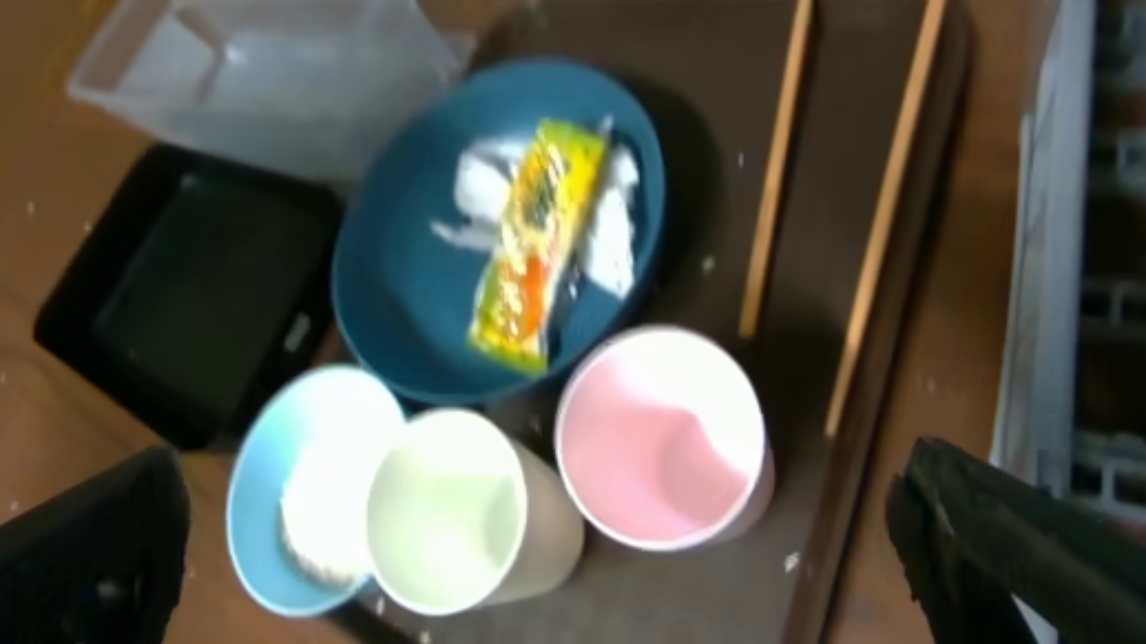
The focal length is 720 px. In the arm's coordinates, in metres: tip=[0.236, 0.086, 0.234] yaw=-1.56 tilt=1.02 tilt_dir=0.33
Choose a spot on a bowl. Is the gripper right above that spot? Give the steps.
Bowl: at (405, 275)
Where the gripper would land: (811, 602)
Error right in the image: about -0.199 m
Error up in the image: about 0.180 m
Image right, in the arm's axes = (cos(yaw), sin(yaw)) = (cos(-1.56), sin(-1.56)) = (0.011, -1.000)
Image up, in the arm's axes = (-sin(yaw), cos(yaw)) = (1.000, 0.011)
Move = error right * image right + error up * image up = -0.199 * (0.011, -1.000) + 0.180 * (1.000, 0.011) = (0.178, 0.201) m
Target = tip + move = (0.236, 0.086) + (0.178, 0.201) = (0.414, 0.287) m
Length of the move = sqrt(0.178^2 + 0.201^2) = 0.268 m
Lined up (within 0.02 m)? 0.268 >= 0.02, so no
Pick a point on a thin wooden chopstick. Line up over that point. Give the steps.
Thin wooden chopstick: at (921, 67)
Where the gripper would land: (811, 602)
Error right in the image: about 0.094 m
Error up in the image: about 0.225 m
Image right, in the arm's axes = (cos(yaw), sin(yaw)) = (cos(-1.56), sin(-1.56)) = (0.011, -1.000)
Image up, in the arm's axes = (-sin(yaw), cos(yaw)) = (1.000, 0.011)
Move = error right * image right + error up * image up = 0.094 * (0.011, -1.000) + 0.225 * (1.000, 0.011) = (0.226, -0.092) m
Target = tip + move = (0.236, 0.086) + (0.226, -0.092) = (0.462, -0.006) m
Length of the move = sqrt(0.226^2 + (-0.092)^2) = 0.244 m
Lined up before the move (within 0.02 m)? 0.244 >= 0.02, so no
